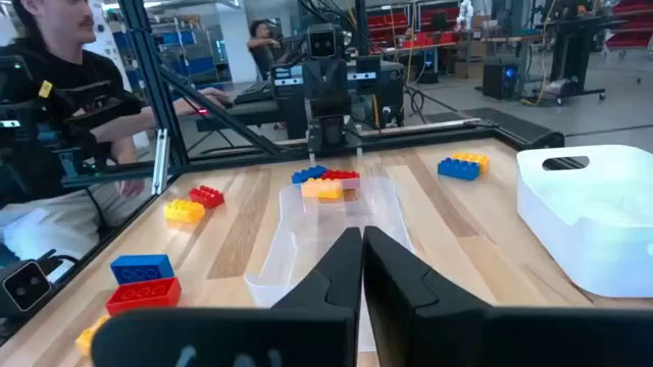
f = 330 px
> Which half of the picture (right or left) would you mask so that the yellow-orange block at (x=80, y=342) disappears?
Left.
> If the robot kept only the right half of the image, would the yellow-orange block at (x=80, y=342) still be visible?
No.
